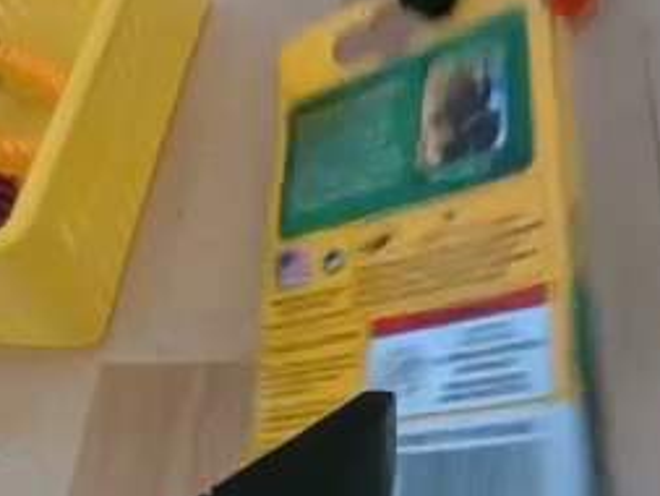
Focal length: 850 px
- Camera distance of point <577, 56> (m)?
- 0.236 m
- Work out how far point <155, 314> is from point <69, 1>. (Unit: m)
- 0.117 m
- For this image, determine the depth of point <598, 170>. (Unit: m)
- 0.211 m
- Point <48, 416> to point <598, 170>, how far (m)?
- 0.141 m
